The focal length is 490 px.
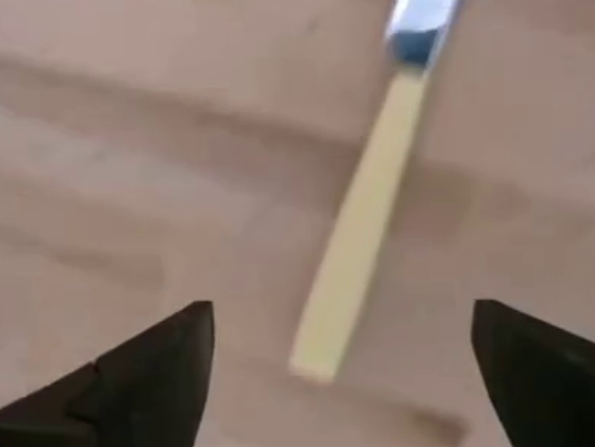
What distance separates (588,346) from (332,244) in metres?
0.111

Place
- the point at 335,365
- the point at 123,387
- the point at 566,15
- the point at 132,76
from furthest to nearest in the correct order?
the point at 335,365, the point at 132,76, the point at 566,15, the point at 123,387

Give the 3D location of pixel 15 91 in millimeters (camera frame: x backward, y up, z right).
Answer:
(-186, 50, -107)

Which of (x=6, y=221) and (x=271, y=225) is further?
(x=6, y=221)

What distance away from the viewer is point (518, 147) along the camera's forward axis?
162mm

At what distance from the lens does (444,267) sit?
18.1 cm

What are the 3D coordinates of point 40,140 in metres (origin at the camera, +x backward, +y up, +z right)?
(-0.191, 0.033, -0.101)

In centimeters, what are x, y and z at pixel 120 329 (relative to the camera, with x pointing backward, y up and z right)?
(-21.8, -4.8, -7.9)

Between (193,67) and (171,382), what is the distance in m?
0.123

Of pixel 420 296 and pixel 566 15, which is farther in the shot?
pixel 420 296

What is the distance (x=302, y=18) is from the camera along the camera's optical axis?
160mm

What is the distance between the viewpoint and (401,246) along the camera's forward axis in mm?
181

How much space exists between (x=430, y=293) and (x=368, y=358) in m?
0.039

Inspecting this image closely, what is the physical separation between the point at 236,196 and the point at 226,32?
57 millimetres

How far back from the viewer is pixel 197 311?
9.8 cm

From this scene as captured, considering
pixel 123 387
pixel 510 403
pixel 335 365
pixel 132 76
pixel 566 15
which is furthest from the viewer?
pixel 335 365

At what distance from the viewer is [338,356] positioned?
0.201 m

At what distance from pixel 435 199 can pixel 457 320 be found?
0.050 m

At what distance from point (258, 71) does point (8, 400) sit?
0.695 ft

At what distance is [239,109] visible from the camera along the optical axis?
17.4cm

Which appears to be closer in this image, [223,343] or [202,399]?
[202,399]

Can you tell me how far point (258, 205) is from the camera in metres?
0.185

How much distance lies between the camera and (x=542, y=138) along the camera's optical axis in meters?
0.159
